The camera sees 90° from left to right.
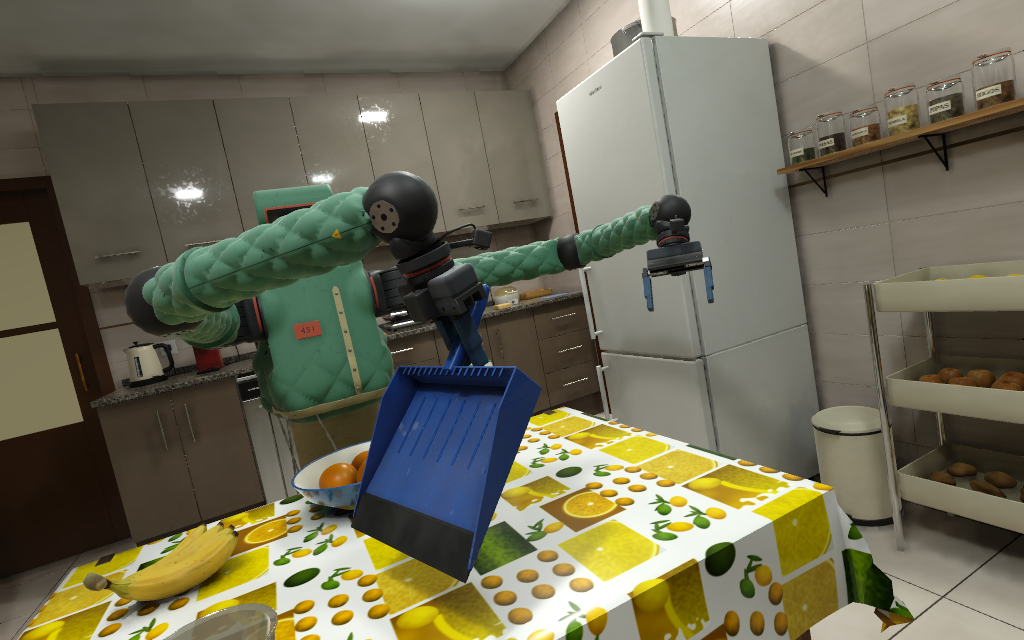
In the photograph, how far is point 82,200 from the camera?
264.7 centimetres

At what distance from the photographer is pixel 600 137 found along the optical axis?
6.924 ft

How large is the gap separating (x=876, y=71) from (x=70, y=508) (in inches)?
173.47

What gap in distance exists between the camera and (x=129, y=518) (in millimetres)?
2529

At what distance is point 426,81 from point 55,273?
259.6 cm

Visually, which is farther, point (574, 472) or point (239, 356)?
point (239, 356)

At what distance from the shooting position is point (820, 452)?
6.336ft

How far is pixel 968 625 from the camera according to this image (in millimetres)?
1347

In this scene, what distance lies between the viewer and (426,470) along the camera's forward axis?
637 millimetres

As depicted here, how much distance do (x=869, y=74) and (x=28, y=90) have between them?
4.040 meters

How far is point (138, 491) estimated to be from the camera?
8.346 ft

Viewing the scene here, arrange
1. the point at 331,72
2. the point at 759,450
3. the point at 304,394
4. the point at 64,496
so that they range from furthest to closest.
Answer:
the point at 331,72 → the point at 64,496 → the point at 759,450 → the point at 304,394

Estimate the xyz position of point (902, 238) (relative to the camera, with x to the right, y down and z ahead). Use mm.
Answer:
(1368, -285, 1809)

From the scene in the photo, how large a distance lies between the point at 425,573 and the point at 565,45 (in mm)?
3345

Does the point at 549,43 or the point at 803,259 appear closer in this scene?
the point at 803,259

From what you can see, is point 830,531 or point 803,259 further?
point 803,259

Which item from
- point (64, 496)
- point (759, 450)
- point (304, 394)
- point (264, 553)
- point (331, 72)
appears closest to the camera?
point (264, 553)

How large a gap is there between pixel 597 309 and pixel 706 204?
0.684 meters

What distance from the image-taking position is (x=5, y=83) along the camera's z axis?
2784 millimetres

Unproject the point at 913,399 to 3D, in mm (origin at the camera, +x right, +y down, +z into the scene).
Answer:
(1210, 239, 1556)

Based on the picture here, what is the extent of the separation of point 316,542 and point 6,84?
3493 millimetres

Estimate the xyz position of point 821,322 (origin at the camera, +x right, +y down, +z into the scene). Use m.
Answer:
(1.283, 0.010, 2.141)

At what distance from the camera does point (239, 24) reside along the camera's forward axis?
8.916ft
